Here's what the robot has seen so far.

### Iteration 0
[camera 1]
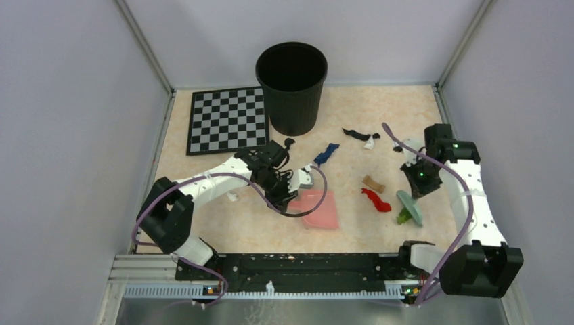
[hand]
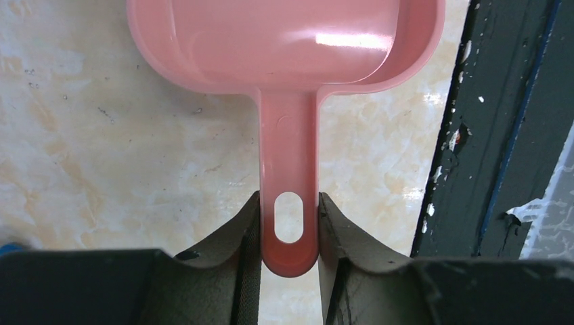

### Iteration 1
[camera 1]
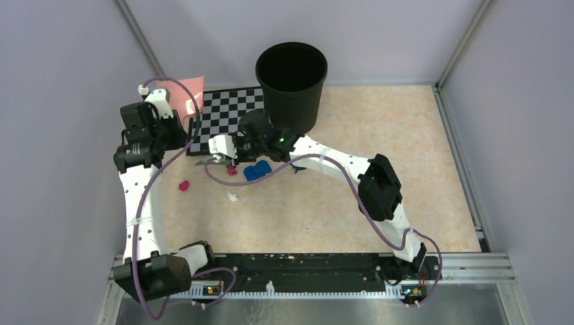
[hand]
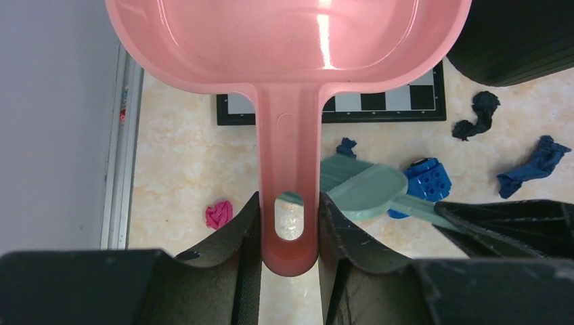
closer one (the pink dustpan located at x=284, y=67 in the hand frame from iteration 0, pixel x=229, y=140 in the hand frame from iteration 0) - the pink dustpan located at x=284, y=67 in the hand frame from iteration 0
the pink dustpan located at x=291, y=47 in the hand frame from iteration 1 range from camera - 14.0 cm
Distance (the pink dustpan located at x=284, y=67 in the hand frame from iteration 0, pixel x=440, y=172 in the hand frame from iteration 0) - 16.1 cm
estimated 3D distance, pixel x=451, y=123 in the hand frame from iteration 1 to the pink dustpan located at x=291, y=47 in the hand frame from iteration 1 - 37.3 cm
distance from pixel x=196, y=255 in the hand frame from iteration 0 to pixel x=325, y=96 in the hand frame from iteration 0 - 7.9 cm
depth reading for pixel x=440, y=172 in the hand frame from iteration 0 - 23.5 cm
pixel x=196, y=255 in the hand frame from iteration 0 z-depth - 7.3 cm
